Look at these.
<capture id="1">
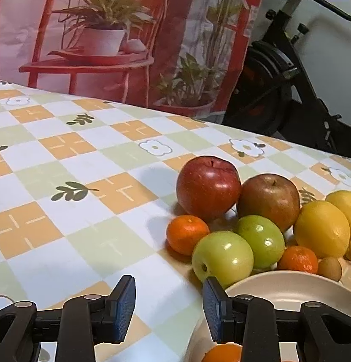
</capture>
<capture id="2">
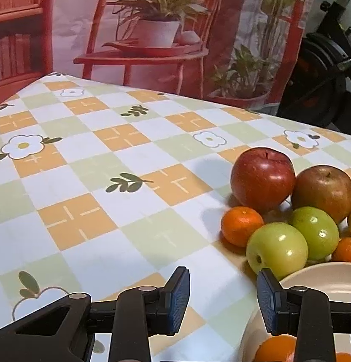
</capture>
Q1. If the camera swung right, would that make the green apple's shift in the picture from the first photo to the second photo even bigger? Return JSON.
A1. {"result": "no"}

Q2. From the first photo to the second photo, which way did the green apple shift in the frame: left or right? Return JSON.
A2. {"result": "right"}

